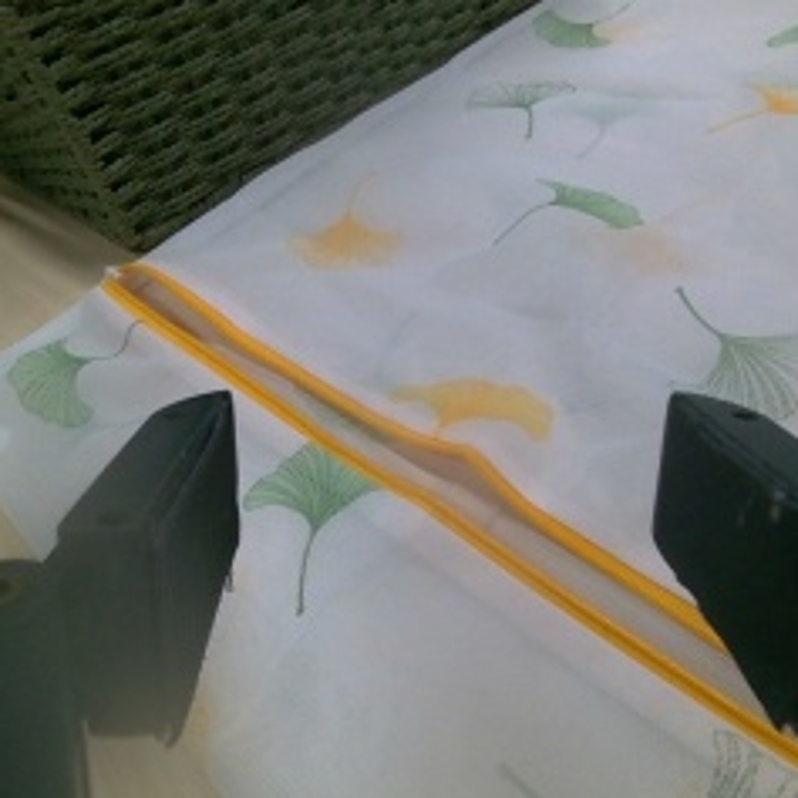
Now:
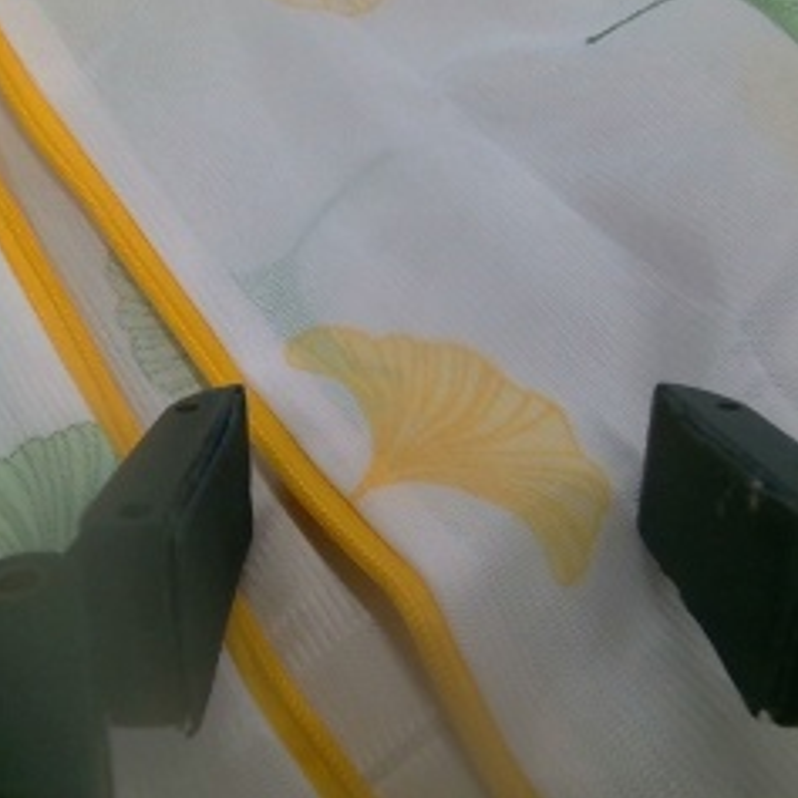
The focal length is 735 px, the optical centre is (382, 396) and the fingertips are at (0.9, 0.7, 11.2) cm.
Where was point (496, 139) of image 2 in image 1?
[462, 295]
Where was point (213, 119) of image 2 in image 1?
[325, 323]
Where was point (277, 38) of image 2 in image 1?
[344, 283]
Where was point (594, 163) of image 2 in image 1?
[511, 291]
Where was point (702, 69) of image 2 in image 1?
[551, 239]
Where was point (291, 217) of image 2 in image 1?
[374, 351]
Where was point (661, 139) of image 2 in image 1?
[540, 272]
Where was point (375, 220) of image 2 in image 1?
[415, 342]
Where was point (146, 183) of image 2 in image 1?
[302, 355]
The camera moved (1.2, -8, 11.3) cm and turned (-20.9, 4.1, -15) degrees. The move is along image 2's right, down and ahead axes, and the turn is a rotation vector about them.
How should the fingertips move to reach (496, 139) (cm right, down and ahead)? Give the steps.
In image 1: (462, 295)
Lens distortion: small
Corrected for the turn = (462, 295) rotated by (20.9, -4.1, 15) degrees = (480, 20)
Shift in y = 20 - 139 = -119 px
Pixels from centre = 20 - 396 = -376 px
Depth = (focal length · move down - pixels from centre · move ahead) / shift = (735 · (-8) - (-376) · 11.3) / (-119) = (-5880 - (-4248.8)) / (-119) = -1631.2 / (-119) = 13.7 cm
Right of the camera = (x - centre x) · depth / focal length = (496 - 382) · 13.7 / 735 = 2.1 cm
Down from the camera = (y - centre y) · depth / focal length = (139 - 396) · 13.7 / 735 = -4.8 cm
From the fingertips = (right, down, depth) - fingertips = (2.1, -4.8, 13.7) - (0.9, 0.7, 11.2) = (1.2, -5.5, 2.5) cm
Between the fingers? no
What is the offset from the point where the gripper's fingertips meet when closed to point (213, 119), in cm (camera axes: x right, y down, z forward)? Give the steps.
In image 1: (325, 323)
Lens distortion: small
Corrected for the turn = (325, 323) rotated by (20.9, -4.1, 15) degrees = (324, 8)
Shift in x = 324 - 213 = 111 px
Pixels from centre = 324 - 382 = -58 px
Depth = (focal length · move right - pixels from centre · move ahead) / shift = (735 · 1.2 - (-58) · 11.3) / 111 = (882 - (-655.4)) / 111 = 1537.4 / 111 = 13.9 cm
Right of the camera = (x - centre x) · depth / focal length = (213 - 382) · 13.9 / 735 = -3.2 cm
Down from the camera = (y - centre y) · depth / focal length = (119 - 396) · 13.9 / 735 = -5.2 cm
From the fingertips = (right, down, depth) - fingertips = (-3.2, -5.2, 13.9) - (0.9, 0.7, 11.2) = (-4.1, -5.9, 2.7) cm
Between the fingers? no
